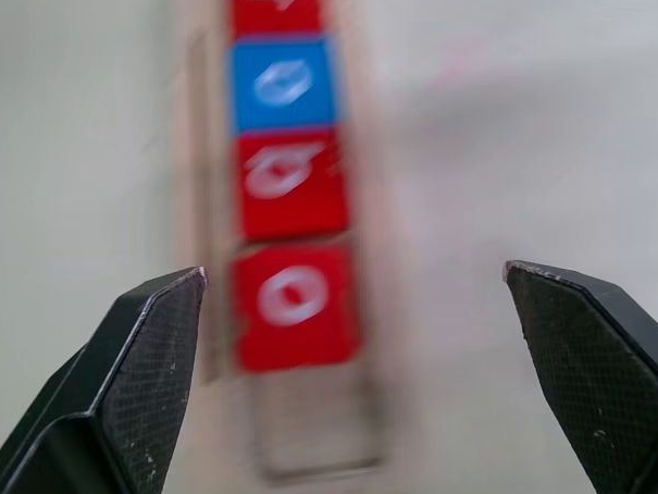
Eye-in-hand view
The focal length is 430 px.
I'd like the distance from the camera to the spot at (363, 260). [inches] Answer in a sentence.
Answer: The camera sees the spot at (363, 260) at a depth of 4.8in.
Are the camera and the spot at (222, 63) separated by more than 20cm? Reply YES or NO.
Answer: NO
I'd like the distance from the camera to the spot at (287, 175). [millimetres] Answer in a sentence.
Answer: Along the camera's viewing axis, the spot at (287, 175) is 122mm out.
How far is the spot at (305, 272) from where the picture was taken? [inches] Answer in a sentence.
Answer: The camera is separated from the spot at (305, 272) by 4.4in.
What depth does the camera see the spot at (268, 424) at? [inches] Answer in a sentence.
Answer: The spot at (268, 424) appears at a camera distance of 4.4in.
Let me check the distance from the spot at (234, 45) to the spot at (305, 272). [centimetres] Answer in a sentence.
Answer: Taking depth into account, the spot at (234, 45) and the spot at (305, 272) are 7.6cm apart.
